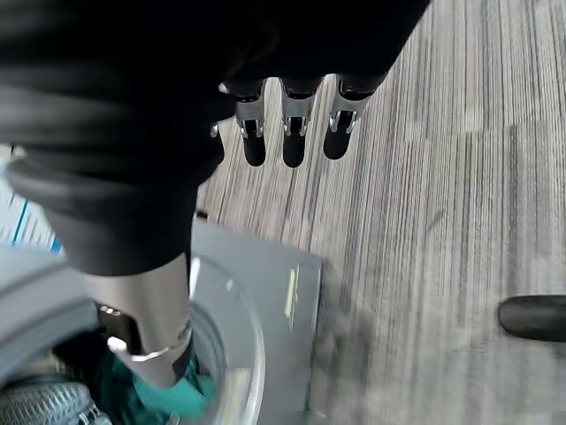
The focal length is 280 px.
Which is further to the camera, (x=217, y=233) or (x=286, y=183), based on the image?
(x=286, y=183)

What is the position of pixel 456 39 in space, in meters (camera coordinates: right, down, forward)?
(0.405, -0.403, 0.600)

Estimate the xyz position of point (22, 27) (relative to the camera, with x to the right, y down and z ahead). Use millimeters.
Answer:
(-38, -31, 42)

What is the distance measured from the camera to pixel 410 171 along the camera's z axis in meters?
0.60

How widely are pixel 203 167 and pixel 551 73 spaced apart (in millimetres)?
705

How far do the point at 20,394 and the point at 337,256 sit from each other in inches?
22.50

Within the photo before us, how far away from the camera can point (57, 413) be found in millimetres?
325

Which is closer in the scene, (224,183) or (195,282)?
(195,282)

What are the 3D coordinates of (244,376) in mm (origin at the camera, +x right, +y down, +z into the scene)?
(-42, 252, 466)

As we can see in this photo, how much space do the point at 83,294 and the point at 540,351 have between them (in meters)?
0.63

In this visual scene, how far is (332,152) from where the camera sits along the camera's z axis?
6.86 inches

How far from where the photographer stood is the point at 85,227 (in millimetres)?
63

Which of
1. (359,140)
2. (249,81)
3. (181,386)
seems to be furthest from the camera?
(359,140)

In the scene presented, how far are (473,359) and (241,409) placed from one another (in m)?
0.39

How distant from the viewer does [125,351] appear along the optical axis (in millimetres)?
89

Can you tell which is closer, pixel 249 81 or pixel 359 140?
pixel 249 81

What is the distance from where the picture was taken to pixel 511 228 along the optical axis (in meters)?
0.47

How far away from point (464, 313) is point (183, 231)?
568 mm

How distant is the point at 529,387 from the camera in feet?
1.36

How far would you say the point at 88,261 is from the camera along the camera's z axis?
0.07 m

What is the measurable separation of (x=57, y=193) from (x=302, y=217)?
2.314 feet

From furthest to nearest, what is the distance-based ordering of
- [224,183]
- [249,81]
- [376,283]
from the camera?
[224,183] → [376,283] → [249,81]

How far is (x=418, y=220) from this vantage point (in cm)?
56.6
